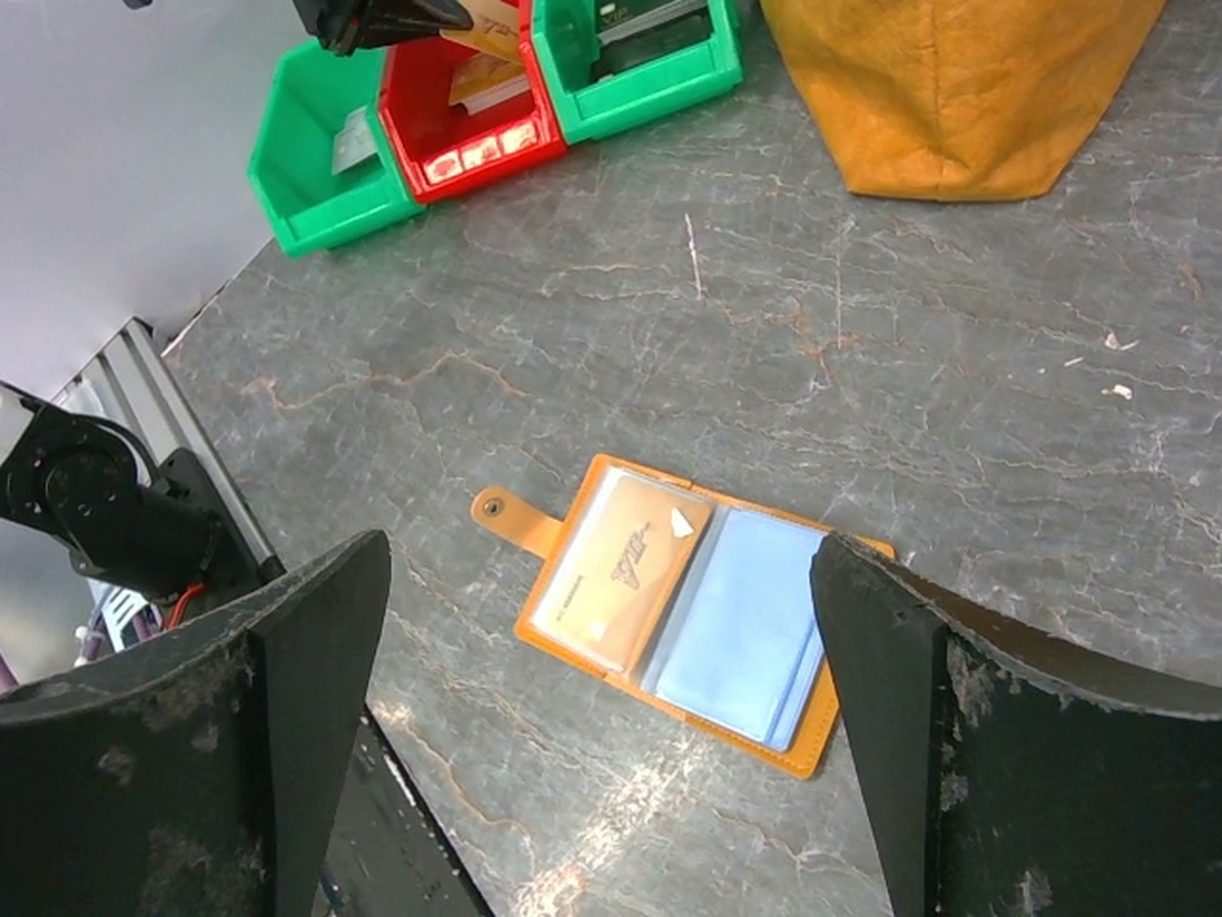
How long is the gold credit card at pixel column 625, row 558, in mm? Answer in a sentence.
Answer: Taking its longest dimension, the gold credit card at pixel column 625, row 558 measures about 92 millimetres.
Which is nearer to the camera, would you say: the gold credit card at pixel column 625, row 558 or the card holder at pixel column 791, row 734? Answer in a sentence.
Answer: For the gold credit card at pixel column 625, row 558 versus the card holder at pixel column 791, row 734, closer to the camera is the card holder.
Calculate the distance from the gold credit card at pixel column 625, row 558 to the card holder at pixel column 791, row 734. In mm, please. Answer in a sentence.
Answer: As the crow flies, the gold credit card at pixel column 625, row 558 to the card holder at pixel column 791, row 734 is 111 millimetres.
